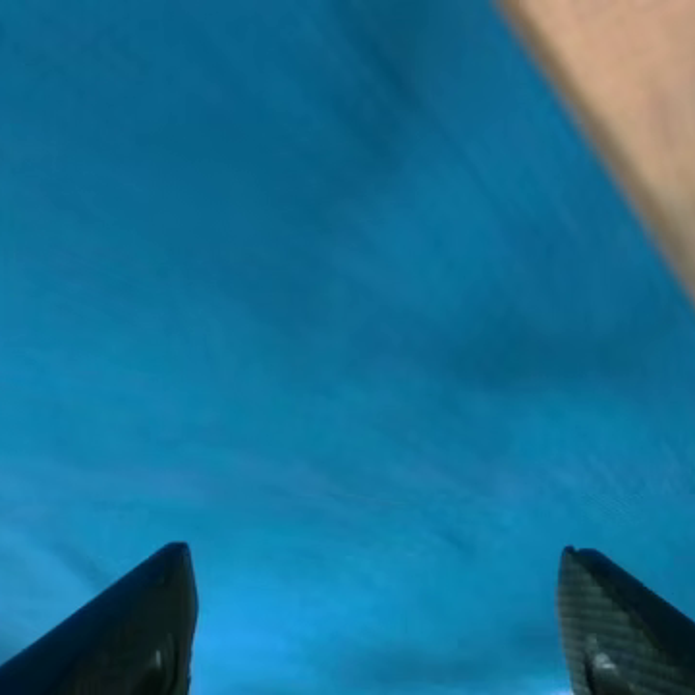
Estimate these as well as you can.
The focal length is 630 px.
Your fingertips get to the blue cloth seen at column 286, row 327 if you move the hand 0.9 inches to the left, 0.8 inches up and 1.9 inches forward.
